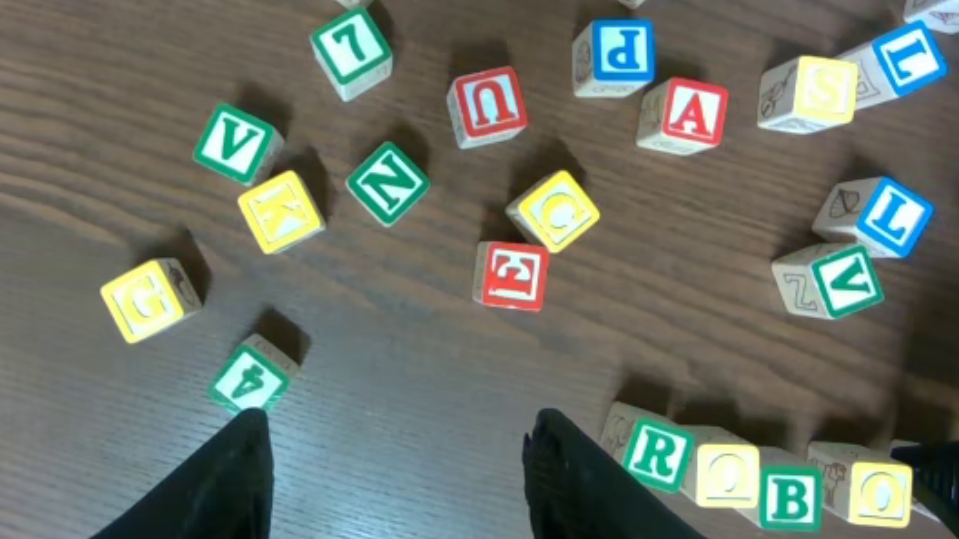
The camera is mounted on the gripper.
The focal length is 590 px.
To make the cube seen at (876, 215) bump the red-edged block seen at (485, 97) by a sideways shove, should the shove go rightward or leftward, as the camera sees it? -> leftward
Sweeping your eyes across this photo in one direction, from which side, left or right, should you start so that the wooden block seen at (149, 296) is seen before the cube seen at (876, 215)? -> left
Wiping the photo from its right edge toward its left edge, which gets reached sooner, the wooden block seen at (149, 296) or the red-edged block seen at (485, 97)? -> the red-edged block
